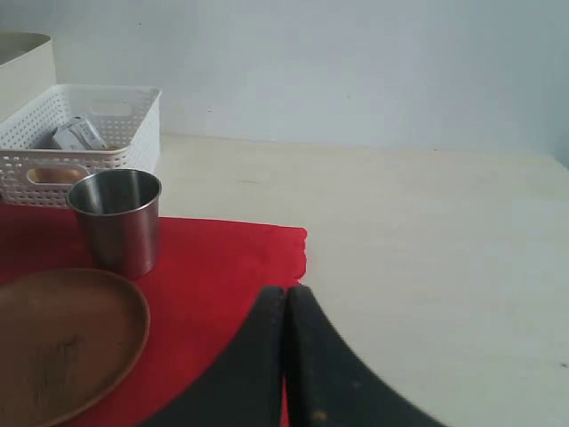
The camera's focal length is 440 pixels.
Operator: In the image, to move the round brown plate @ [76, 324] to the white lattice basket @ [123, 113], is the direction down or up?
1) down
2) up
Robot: 2
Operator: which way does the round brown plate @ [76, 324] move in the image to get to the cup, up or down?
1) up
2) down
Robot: 1
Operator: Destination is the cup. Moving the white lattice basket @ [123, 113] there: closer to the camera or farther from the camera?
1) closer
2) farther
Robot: 1
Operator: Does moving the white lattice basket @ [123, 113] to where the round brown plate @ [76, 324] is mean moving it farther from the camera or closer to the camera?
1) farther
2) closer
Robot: 2
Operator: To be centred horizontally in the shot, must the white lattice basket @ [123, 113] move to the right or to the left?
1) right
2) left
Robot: 1
